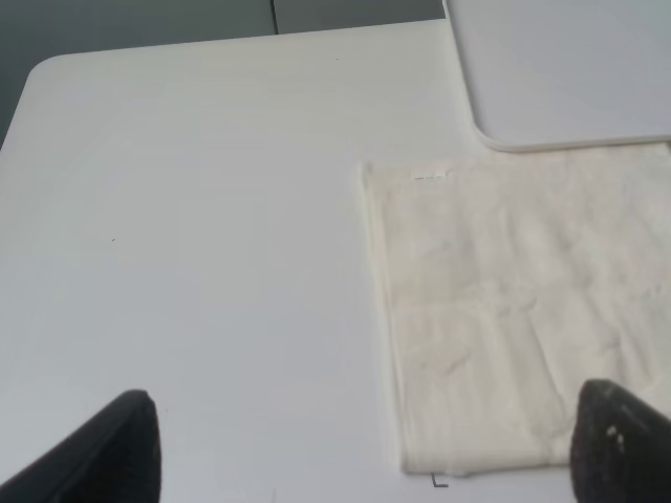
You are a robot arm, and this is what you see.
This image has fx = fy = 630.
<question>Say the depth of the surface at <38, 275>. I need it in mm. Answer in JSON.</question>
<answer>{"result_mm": 479}</answer>
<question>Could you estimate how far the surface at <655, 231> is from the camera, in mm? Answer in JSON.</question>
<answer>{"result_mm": 469}</answer>
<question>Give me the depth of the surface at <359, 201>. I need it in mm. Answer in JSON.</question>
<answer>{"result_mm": 506}</answer>
